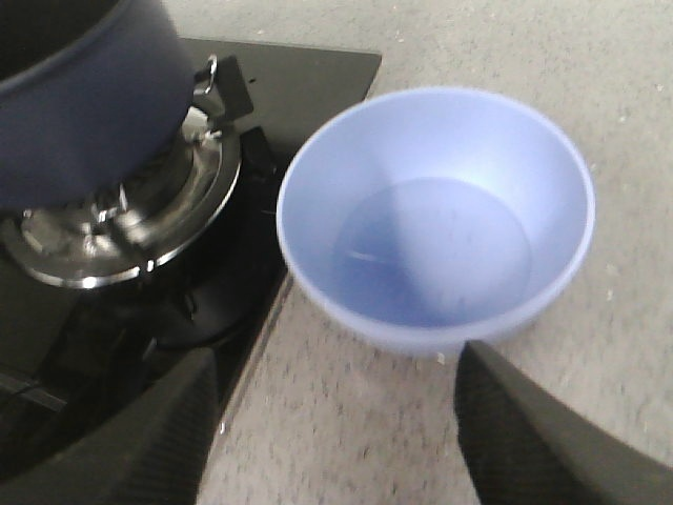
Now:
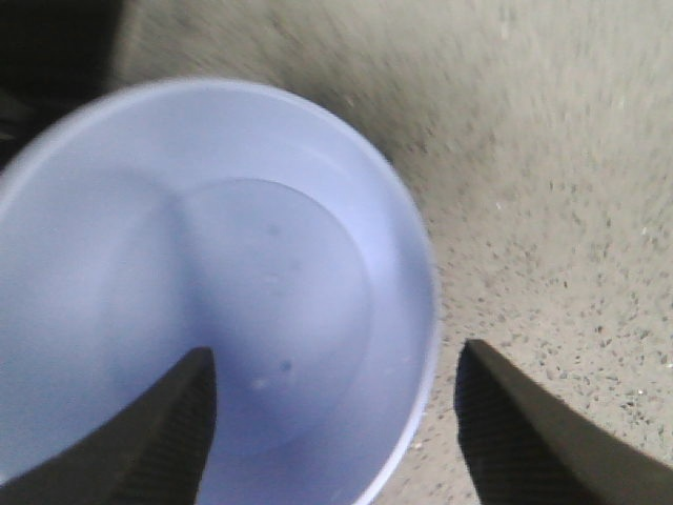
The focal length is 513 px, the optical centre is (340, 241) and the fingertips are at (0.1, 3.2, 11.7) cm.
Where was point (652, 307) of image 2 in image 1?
out of view
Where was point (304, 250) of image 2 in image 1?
[477, 228]
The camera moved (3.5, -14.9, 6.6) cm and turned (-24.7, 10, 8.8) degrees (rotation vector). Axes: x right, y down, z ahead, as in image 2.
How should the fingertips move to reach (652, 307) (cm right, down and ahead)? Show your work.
In image 1: out of view, so can't triangulate
Depth ≈ 21.7 cm
Right of the camera ≈ 13.0 cm
Down from the camera ≈ 2.8 cm
Offset = (right, down, depth) - fingertips = (13.0, 2.8, 21.7) - (0.1, 3.2, 11.7) = (12.9, -0.4, 10.0) cm
If I closed now, would that point be between the fingertips? no
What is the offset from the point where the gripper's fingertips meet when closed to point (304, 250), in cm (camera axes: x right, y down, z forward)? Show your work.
In image 1: (477, 228)
Lens distortion: small
Without the rotation = (477, 228) rotated by (24.7, -10, -8.8) degrees = (372, -23)
Disparity in y = -23 - 250 = -273 px
Pixels from centre = -23 - 241 = -264 px
Depth = (focal length * move down - pixels from centre * move ahead) / disparity = (513 * (-14.9) - (-264) * 6.6) / (-273) = (-7643.7 - (-1742.4)) / (-273) = -5901.3 / (-273) = 21.6 cm
Right of the camera = (x - centre x) * depth / focal length = (304 - 340) * 21.6 / 513 = -1.5 cm
Down from the camera = (y - centre y) * depth / focal length = (250 - 241) * 21.6 / 513 = 0.4 cm
Offset = (right, down, depth) - fingertips = (-1.5, 0.4, 21.6) - (0.1, 3.2, 11.7) = (-1.6, -2.8, 9.9) cm
If I closed now, would that point be between the fingertips? no
